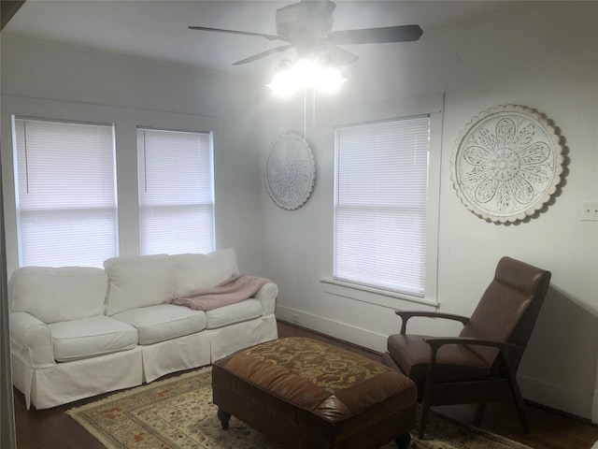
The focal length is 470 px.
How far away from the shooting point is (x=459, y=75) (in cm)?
346

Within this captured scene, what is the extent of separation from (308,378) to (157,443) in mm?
976

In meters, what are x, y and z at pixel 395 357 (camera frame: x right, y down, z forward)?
(0.63, 0.86, 3.03)

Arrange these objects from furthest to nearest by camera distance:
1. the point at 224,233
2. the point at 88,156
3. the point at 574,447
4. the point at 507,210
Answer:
the point at 224,233, the point at 88,156, the point at 507,210, the point at 574,447

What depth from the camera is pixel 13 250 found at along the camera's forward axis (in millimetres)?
3715

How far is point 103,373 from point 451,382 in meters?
2.32

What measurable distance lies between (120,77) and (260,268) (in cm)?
242

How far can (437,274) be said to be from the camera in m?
3.68

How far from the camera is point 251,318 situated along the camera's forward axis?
164 inches

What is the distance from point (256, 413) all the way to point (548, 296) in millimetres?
2018

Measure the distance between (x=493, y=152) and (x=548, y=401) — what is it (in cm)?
171

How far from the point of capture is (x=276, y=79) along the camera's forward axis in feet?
9.04

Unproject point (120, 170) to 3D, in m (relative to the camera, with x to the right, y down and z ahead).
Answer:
(-1.61, -0.48, 4.23)

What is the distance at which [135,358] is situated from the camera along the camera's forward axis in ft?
11.2

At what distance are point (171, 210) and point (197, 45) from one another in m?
1.59

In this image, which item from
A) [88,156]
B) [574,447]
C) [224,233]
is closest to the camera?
[574,447]

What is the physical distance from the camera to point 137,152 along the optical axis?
435 centimetres

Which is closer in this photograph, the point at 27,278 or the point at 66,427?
the point at 66,427

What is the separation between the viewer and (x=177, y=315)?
373 centimetres

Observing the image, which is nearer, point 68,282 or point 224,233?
point 68,282

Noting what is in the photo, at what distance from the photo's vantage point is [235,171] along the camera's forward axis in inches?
199

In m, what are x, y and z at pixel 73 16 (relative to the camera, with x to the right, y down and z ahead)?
(-1.55, -1.42, 3.21)

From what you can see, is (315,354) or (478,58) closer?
(315,354)
